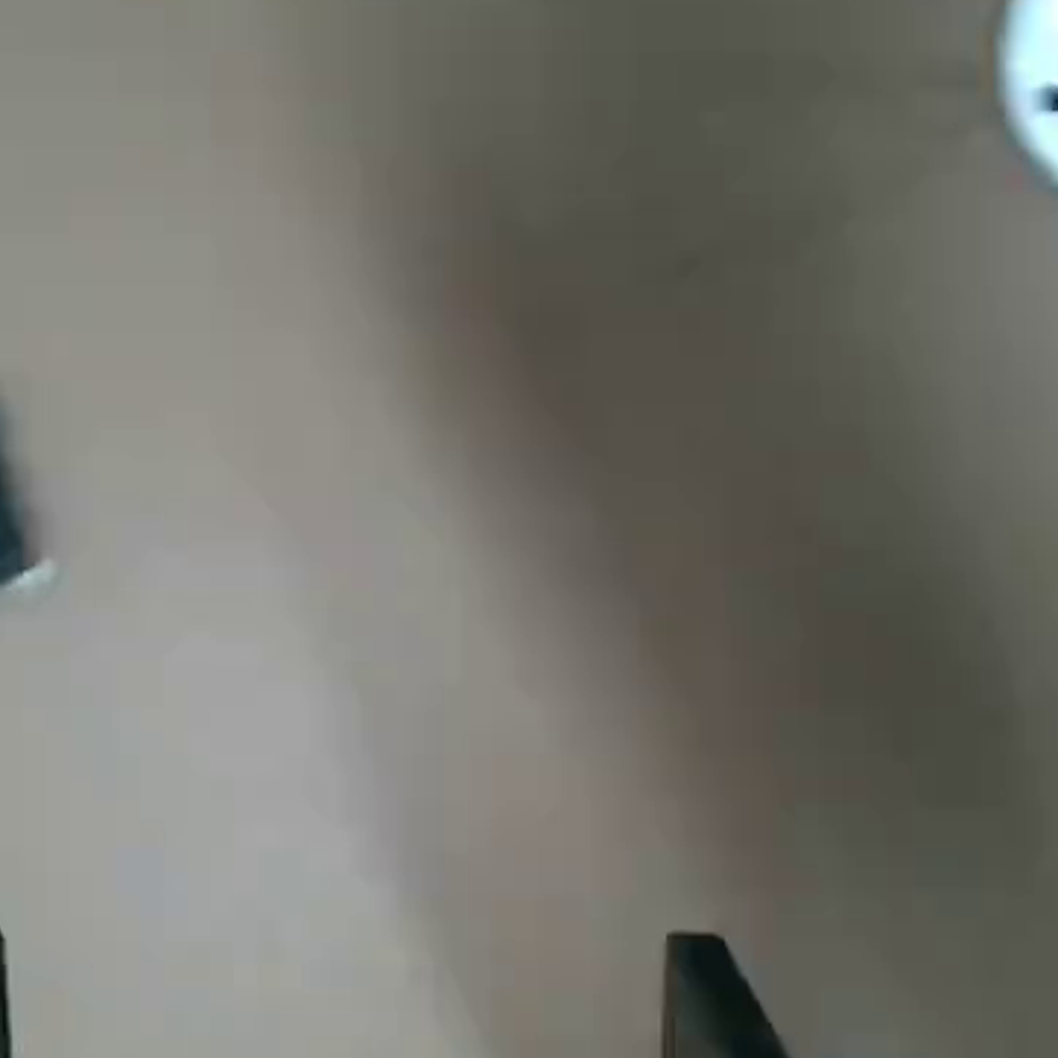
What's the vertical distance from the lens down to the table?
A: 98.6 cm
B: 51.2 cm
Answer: B
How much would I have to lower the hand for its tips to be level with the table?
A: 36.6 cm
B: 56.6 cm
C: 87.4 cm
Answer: A
